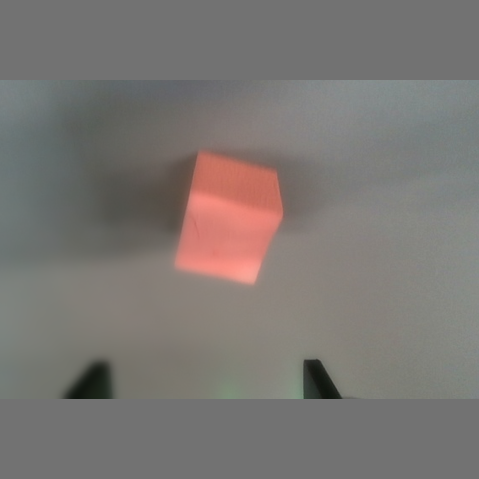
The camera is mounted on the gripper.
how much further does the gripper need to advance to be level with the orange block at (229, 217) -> The orange block at (229, 217) is 0.049 m ahead.
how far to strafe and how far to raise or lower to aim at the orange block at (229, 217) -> 0.011 m right and 0.072 m up in the tool frame.
